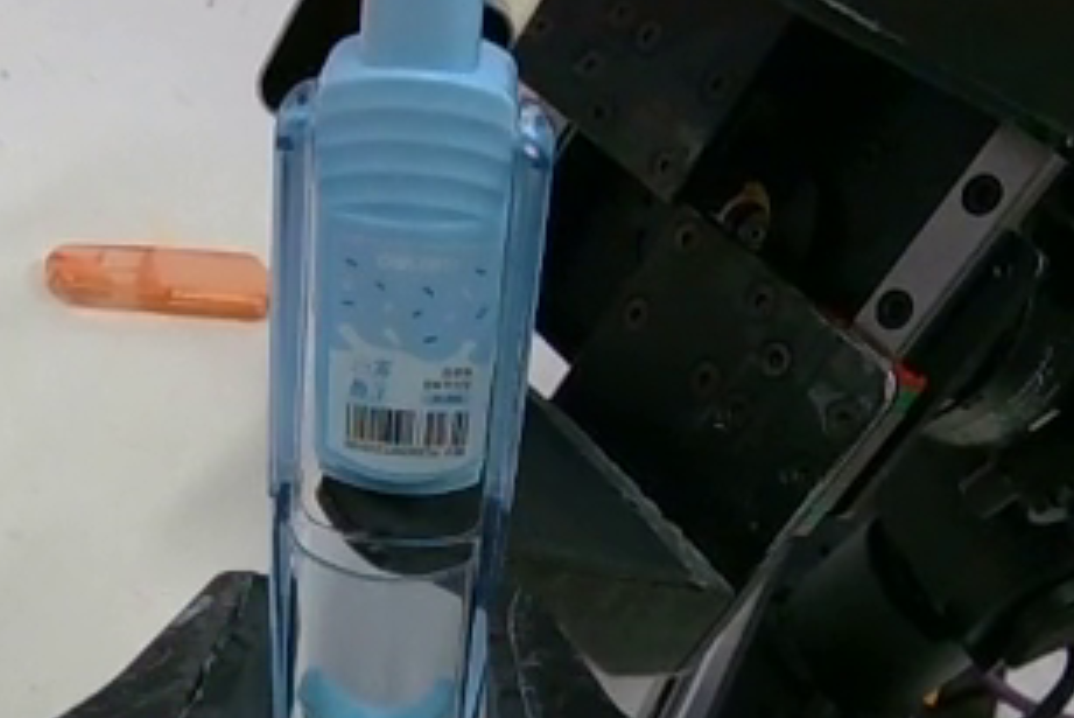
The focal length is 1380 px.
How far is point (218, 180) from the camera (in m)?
0.562
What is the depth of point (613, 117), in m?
0.232
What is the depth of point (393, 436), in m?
0.131
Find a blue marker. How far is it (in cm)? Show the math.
Position in the image: (414, 159)
Opposite edges: (277, 268), (536, 275)
Apparent size = √((536 − 277)² + (275 − 268)²) = 259 px
True size ≈ 2.4 cm
Distance from the camera = focal length × true size ÷ apparent size = 1380 × 2.4 ÷ 259 = 12.8 cm
